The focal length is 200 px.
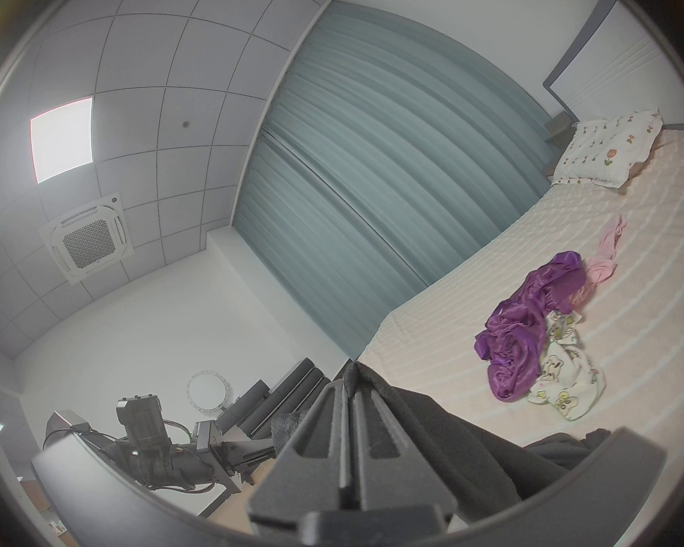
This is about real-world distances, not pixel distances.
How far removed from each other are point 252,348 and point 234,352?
10.07 inches

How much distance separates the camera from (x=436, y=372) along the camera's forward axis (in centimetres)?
56.8

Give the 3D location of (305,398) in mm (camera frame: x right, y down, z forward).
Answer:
(-452, 1517, 2123)

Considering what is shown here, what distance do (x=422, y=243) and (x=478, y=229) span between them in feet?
1.54

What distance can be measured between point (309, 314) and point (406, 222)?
1.89 meters

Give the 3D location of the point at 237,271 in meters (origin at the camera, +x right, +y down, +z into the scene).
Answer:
(-1.505, -0.037, 2.641)

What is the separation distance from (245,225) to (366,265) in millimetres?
2004

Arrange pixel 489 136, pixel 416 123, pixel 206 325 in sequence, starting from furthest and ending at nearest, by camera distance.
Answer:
pixel 206 325
pixel 416 123
pixel 489 136

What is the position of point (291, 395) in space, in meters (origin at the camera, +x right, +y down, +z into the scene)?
(-0.599, 1.440, 2.061)

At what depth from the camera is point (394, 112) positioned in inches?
50.86

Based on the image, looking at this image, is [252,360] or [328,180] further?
[252,360]

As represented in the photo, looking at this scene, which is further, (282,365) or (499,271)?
(282,365)

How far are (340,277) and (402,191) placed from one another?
45.32 inches

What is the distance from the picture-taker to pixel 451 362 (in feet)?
1.79

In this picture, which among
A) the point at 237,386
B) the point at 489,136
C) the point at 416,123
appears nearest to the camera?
the point at 489,136

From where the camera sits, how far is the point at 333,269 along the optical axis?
7.423 ft

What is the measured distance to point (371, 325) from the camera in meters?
2.30

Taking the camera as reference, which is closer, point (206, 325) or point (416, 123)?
point (416, 123)

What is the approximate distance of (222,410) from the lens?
183.7 centimetres

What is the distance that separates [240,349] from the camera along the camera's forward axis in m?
2.38

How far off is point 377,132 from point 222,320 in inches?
113.31

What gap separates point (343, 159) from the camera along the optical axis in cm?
167.8

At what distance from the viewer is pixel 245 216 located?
8.968ft
